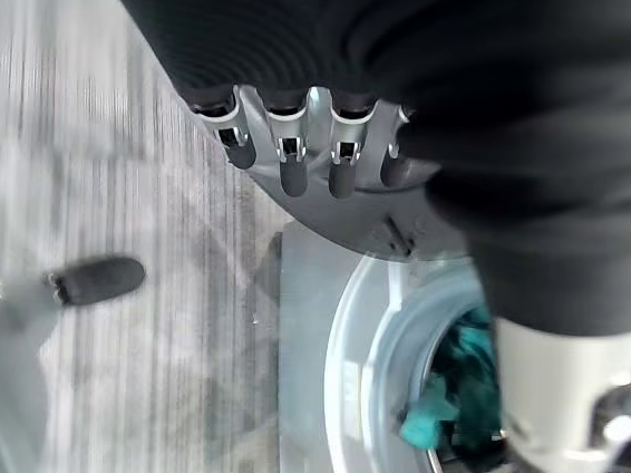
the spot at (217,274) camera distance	0.571 metres
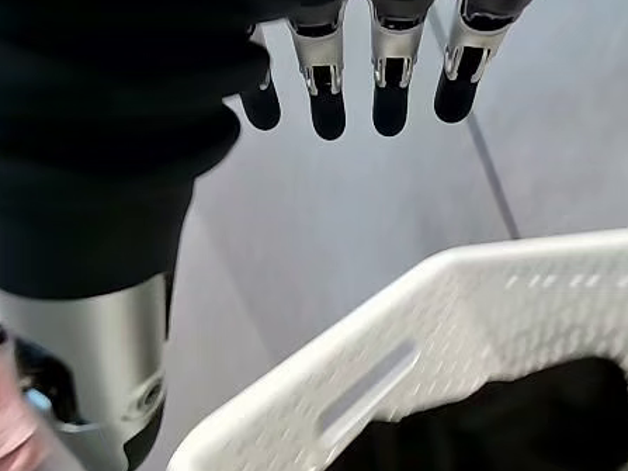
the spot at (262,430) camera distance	0.250 metres
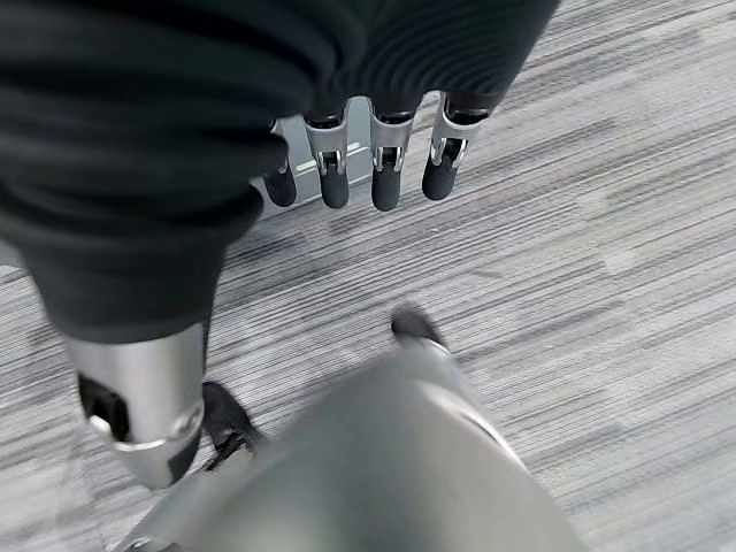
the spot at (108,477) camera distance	0.550 metres
